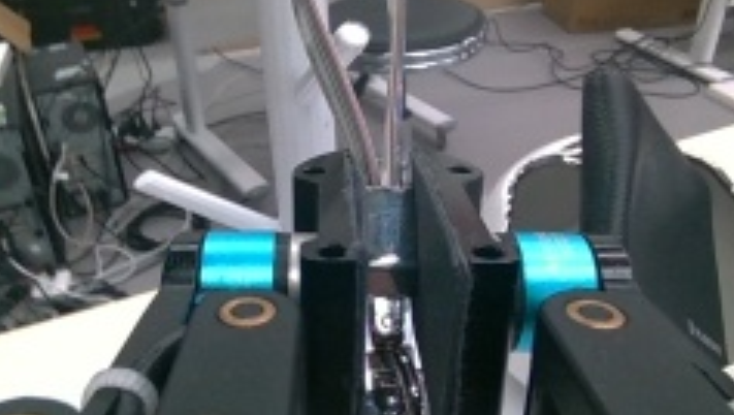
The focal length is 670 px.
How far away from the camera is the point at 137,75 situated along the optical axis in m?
2.233

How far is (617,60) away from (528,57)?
30.2cm

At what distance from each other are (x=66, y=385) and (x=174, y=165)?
1.493 meters

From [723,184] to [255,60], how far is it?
226.0 cm

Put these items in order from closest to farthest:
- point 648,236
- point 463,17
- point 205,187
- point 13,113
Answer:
point 648,236, point 463,17, point 13,113, point 205,187

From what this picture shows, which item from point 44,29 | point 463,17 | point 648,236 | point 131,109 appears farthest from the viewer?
point 44,29

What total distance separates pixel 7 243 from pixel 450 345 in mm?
1457

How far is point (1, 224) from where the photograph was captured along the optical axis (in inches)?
52.11

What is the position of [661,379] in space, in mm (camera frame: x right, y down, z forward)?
(27, 16, 65)

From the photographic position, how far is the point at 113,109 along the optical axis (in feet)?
6.470

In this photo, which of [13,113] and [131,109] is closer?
[13,113]

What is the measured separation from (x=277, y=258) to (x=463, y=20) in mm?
1143

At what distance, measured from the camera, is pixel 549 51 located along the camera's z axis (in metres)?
2.482

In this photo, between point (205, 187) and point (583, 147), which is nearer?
point (583, 147)

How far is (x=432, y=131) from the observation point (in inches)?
72.97

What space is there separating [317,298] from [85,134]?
5.161 feet

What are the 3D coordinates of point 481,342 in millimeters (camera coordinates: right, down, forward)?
(14, 17, 85)

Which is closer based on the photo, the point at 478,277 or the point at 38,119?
the point at 478,277

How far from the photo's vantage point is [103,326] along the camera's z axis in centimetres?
40.0

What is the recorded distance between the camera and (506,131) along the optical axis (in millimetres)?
1967

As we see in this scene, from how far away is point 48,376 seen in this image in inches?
14.03

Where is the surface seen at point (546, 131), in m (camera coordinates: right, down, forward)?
(0.514, -0.219, 1.976)

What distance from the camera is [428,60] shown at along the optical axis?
1.099m
